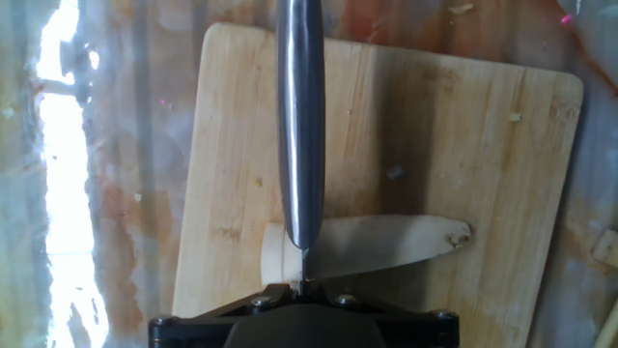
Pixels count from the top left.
[request] Find out if point (98, 54) is farther than 20cm from the camera
Answer in JSON.
[reply] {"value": true}
[request] From the camera, how far is point (487, 93) in centimetres? Answer in JSON.
[reply] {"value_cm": 26.9}
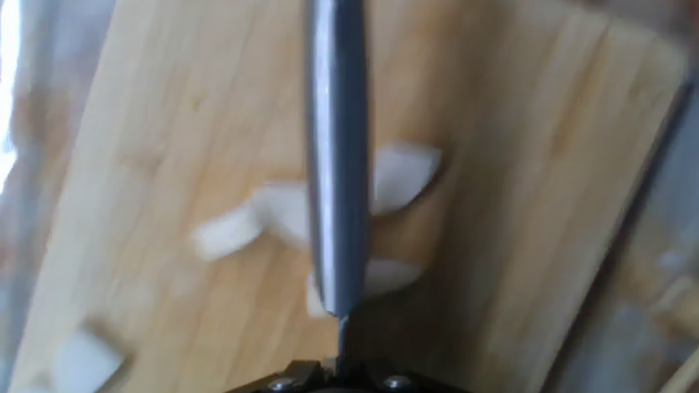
[request] Find out if point (158, 103) is farther than 58cm from the camera
Answer in JSON.
[reply] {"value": false}
[request] From the camera, how far is point (592, 5) in centimetres? Answer in JSON.
[reply] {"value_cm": 26.5}
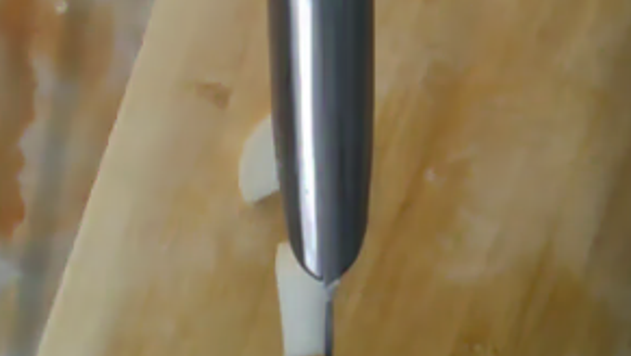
[request] Find out if point (493, 124) is farther than 57cm from the camera
Answer in JSON.
[reply] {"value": false}
[request] From the camera, how far is point (590, 11) in centimetres? Answer in JSON.
[reply] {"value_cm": 37.5}
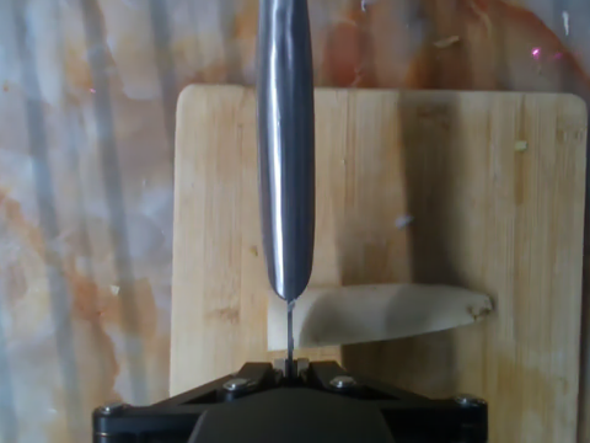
[request] Find out if point (487, 156) is farther than 40cm from the camera
Answer in JSON.
[reply] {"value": false}
[request] From the camera, how far is point (117, 119) in centimetres? Answer in JSON.
[reply] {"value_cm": 33.0}
